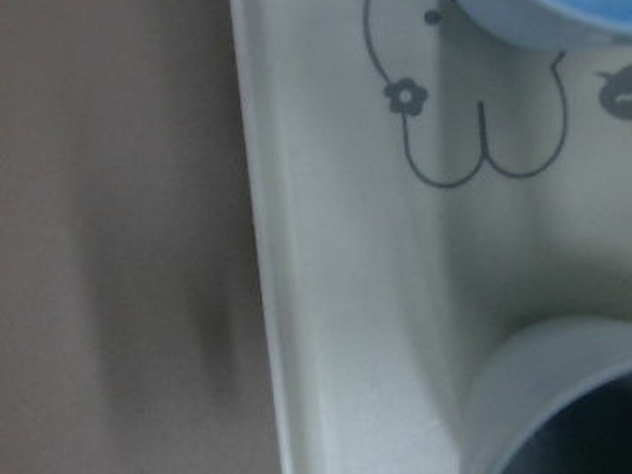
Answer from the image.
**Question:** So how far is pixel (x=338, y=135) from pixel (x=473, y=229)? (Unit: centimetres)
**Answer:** Roughly 4.2 cm.

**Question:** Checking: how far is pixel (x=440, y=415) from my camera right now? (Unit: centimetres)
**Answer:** Roughly 19.7 cm.

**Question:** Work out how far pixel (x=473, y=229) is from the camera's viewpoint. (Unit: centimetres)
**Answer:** Roughly 19.4 cm.

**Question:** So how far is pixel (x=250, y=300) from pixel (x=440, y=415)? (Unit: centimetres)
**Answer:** Roughly 5.8 cm.

